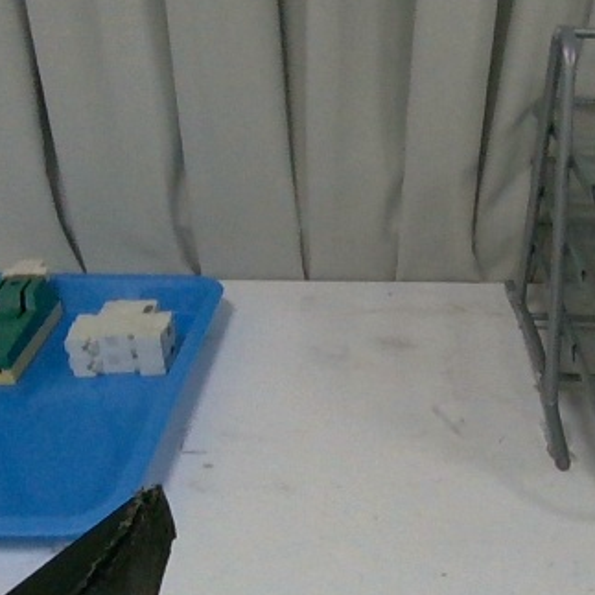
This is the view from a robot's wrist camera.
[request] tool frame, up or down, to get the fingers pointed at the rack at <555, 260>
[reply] down
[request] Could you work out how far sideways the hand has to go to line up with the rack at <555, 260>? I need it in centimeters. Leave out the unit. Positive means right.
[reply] 10.7
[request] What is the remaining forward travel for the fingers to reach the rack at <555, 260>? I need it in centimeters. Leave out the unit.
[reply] 39.4
